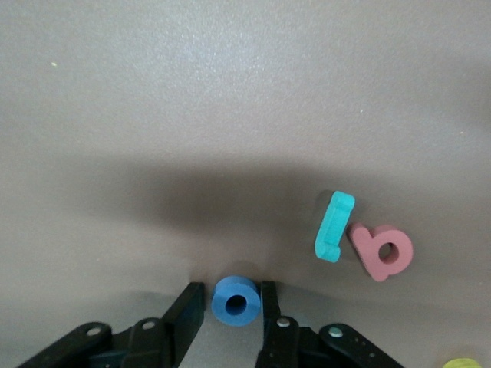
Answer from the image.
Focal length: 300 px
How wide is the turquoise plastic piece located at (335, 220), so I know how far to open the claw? 1.1cm.
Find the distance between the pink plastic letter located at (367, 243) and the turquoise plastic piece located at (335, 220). 2.1cm.
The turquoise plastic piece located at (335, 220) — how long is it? 3.2cm.
